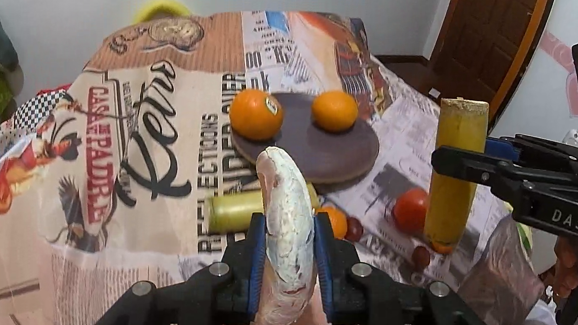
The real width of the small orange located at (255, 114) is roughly 64mm.
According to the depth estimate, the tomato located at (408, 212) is 249mm from the camera.
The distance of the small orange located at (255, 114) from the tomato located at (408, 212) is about 201mm.
